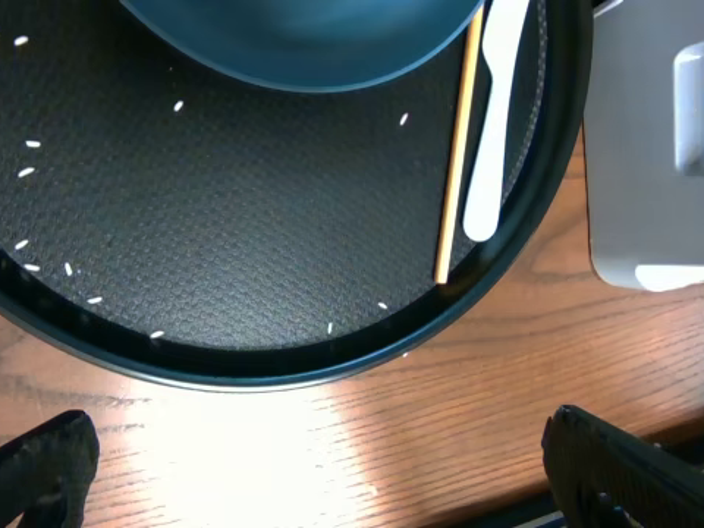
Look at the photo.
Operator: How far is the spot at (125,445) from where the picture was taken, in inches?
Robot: 9.6 inches
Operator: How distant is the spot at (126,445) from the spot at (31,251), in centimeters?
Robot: 11.1 centimeters
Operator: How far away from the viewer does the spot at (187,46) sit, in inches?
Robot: 7.3 inches
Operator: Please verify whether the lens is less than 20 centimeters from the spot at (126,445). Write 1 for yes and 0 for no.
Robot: 0
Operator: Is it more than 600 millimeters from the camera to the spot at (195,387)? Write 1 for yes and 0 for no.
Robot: 0
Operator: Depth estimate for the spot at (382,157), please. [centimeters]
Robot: 26.4 centimeters
